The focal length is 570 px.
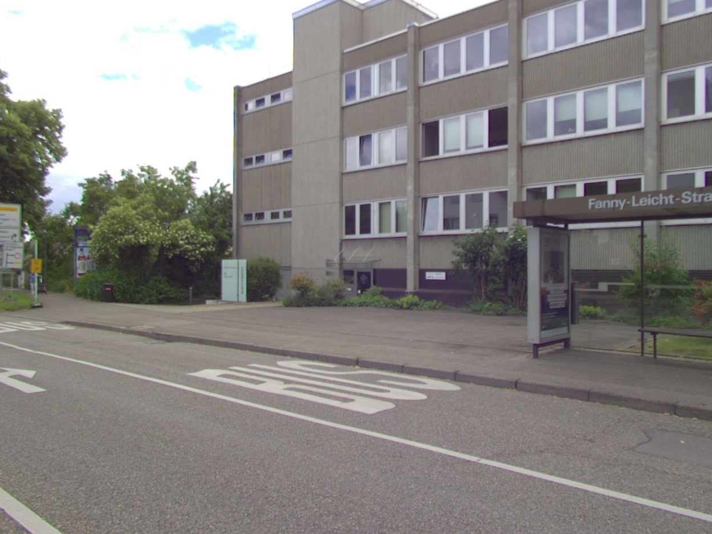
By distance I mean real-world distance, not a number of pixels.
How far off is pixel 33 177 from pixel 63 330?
943 inches

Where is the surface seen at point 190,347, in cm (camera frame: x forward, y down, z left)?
(1351, 187, 392)

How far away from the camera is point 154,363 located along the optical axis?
11.4 meters

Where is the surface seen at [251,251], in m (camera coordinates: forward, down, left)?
(33.07, -0.86, 6.06)

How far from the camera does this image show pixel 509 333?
15501mm

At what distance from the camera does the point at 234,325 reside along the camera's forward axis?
672 inches

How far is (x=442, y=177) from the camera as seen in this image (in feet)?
79.5

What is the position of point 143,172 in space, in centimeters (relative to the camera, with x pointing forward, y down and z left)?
(3578, -576, 1337)

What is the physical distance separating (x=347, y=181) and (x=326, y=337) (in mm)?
15495

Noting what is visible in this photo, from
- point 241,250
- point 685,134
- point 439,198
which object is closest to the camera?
point 685,134

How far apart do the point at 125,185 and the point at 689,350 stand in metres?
39.3

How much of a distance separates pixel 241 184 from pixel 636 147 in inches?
865

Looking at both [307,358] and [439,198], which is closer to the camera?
[307,358]

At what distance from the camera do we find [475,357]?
10.1m

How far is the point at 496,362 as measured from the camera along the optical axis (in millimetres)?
9537

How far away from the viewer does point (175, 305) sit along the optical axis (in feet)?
101

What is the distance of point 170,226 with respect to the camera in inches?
1383

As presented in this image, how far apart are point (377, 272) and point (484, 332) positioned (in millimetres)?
11487

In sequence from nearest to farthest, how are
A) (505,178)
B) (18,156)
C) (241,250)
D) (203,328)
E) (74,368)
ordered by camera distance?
(74,368)
(203,328)
(505,178)
(241,250)
(18,156)

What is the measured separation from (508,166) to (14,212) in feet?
105

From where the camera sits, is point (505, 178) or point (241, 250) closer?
point (505, 178)

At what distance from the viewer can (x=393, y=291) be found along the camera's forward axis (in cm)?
2600
